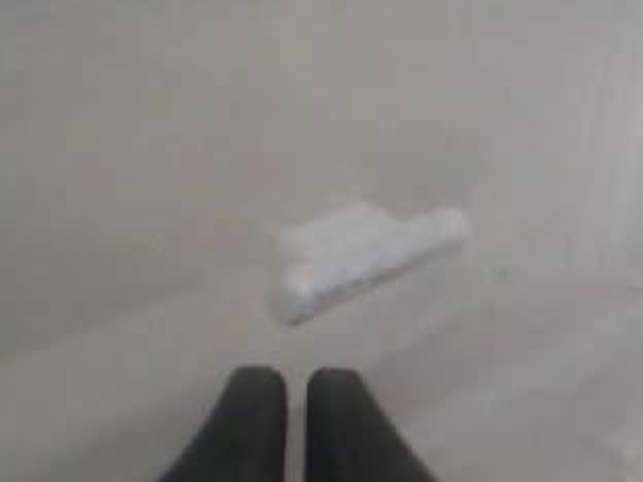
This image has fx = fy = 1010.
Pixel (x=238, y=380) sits 11.2 centimetres from the camera.
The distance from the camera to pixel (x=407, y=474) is 8.8 centimetres.
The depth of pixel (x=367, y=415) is 10.1 centimetres.
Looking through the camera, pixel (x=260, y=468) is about 9.0 centimetres away.
